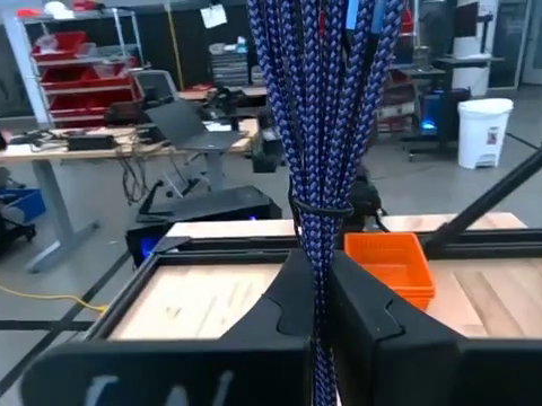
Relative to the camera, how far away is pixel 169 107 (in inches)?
85.65

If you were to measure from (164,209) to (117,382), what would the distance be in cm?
145.3

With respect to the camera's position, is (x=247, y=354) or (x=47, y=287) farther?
(x=47, y=287)

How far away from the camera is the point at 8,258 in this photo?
2815 mm

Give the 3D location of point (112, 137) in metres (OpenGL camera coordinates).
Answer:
(-0.921, 0.384, -2.170)

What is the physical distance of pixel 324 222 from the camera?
3.75 inches

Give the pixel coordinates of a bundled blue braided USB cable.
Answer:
(317, 113)

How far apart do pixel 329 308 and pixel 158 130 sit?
6.615 feet

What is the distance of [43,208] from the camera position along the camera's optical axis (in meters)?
3.531

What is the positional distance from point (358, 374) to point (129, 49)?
20.154ft

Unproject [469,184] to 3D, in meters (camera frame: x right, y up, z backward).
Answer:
(1.883, 0.176, -3.373)

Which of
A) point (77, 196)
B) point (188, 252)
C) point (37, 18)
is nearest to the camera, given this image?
point (188, 252)

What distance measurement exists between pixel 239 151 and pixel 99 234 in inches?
69.61

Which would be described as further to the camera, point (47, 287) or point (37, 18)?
point (37, 18)

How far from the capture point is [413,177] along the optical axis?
11.997ft

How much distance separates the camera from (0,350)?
189.2 cm

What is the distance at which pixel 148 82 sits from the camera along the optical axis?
11.252 ft

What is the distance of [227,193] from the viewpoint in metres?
1.546
